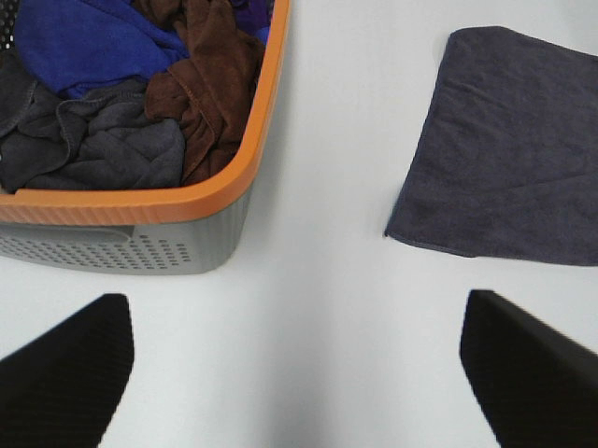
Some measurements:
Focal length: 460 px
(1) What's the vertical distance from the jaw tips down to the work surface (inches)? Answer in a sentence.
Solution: The tips are 11.3 inches up.
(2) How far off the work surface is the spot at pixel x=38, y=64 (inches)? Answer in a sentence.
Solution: Its height is 2.8 inches.
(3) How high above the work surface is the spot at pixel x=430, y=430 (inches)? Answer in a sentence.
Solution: It's 0.0 inches up.
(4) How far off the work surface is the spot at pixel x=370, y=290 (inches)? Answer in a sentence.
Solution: It's 0.0 inches up.
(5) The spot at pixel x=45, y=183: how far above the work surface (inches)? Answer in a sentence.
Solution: Its height is 2.5 inches.
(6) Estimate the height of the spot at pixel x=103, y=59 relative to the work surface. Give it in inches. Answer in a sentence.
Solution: It's 2.7 inches up.
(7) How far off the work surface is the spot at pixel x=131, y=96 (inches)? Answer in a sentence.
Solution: It's 2.5 inches up.
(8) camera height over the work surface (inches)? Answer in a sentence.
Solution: It's 16.2 inches up.
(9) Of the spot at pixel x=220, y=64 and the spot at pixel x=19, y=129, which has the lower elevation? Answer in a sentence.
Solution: It's the spot at pixel x=19, y=129.
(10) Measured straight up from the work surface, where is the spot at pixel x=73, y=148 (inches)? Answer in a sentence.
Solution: It's 2.7 inches up.
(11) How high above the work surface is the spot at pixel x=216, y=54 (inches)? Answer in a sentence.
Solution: It's 3.4 inches up.
